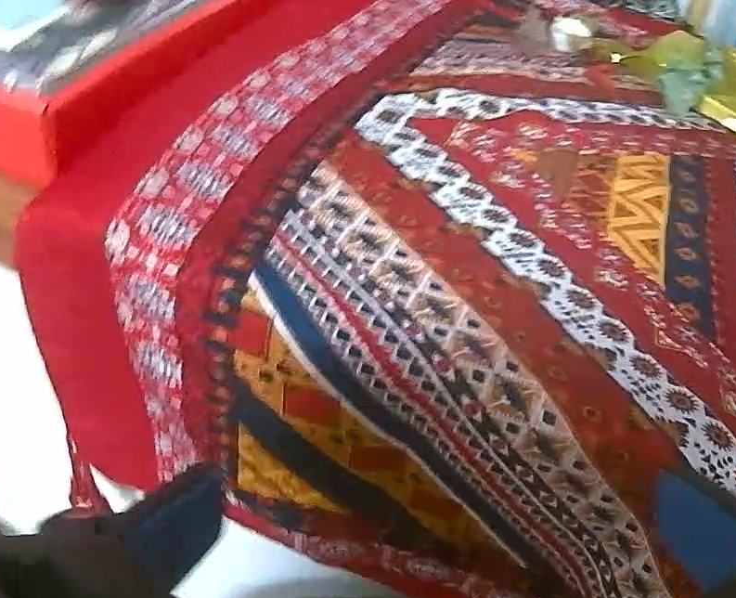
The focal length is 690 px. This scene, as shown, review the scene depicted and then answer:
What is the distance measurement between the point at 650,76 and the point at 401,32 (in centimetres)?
23.3

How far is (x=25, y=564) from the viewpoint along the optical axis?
0.267 ft

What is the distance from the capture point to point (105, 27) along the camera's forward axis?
1.271ft

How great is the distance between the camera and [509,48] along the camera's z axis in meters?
0.562

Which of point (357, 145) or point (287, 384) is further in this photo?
point (357, 145)

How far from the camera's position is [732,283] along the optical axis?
366mm

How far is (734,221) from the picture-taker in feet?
1.364

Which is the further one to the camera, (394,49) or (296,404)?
(394,49)

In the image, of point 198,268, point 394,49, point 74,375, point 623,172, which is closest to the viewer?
point 198,268

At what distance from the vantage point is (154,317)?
0.313 metres

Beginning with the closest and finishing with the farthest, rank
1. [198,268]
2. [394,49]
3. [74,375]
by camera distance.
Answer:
[198,268], [74,375], [394,49]

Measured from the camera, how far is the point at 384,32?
0.519 meters

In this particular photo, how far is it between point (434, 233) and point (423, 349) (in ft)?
0.265

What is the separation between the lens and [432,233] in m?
0.353

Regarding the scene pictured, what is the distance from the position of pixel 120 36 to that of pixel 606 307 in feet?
1.042

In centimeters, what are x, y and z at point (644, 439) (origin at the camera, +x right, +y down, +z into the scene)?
(11.8, 6.1, 27.9)

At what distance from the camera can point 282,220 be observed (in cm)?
34.0

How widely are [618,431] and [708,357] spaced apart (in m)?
0.079

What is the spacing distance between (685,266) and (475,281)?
0.137 metres

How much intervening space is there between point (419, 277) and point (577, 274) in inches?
3.39

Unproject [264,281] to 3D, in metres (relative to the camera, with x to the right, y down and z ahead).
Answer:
(-0.046, -0.008, 0.304)

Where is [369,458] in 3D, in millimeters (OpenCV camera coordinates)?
(0, 76, 328)
